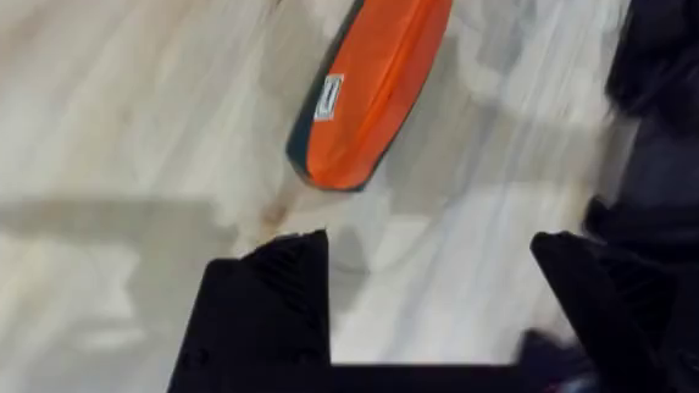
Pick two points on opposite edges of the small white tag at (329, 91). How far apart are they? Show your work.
True span ≈ 4.0 cm
Edges: (321, 121), (335, 73)
Apparent span = sqrt((335 - 321)^2 + (121 - 73)^2) = 50 px
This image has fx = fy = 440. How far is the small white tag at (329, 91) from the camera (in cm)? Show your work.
Depth = focal length * true span / apparent span = 440 * 4.0 / 50 = 35.2 cm
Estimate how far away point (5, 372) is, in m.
0.29
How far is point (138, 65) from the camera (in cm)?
34.1
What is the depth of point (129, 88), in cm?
33.7
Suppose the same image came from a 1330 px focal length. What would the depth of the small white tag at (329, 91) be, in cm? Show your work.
Depth = focal length * true span / apparent span = 1330 * 4.0 / 50 = 106.4 cm
